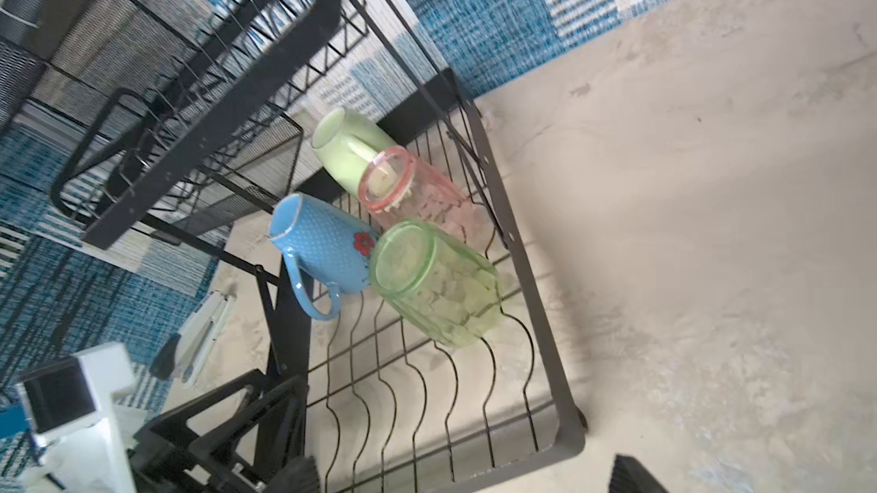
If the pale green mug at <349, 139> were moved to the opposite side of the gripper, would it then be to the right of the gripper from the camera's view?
yes

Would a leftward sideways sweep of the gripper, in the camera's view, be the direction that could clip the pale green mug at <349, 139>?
yes

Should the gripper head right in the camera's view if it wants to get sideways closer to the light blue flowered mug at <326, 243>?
no

